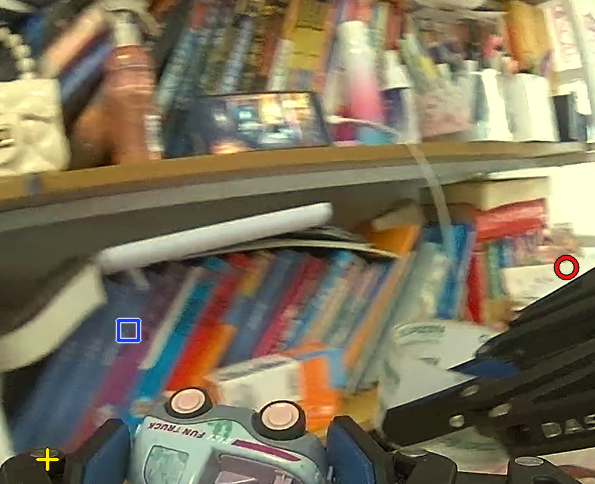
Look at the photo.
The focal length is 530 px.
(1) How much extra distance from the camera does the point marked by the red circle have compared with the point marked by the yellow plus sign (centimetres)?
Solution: 67.8
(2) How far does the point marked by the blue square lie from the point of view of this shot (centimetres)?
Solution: 50.8
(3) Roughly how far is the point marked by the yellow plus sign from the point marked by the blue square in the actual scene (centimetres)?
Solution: 43.1
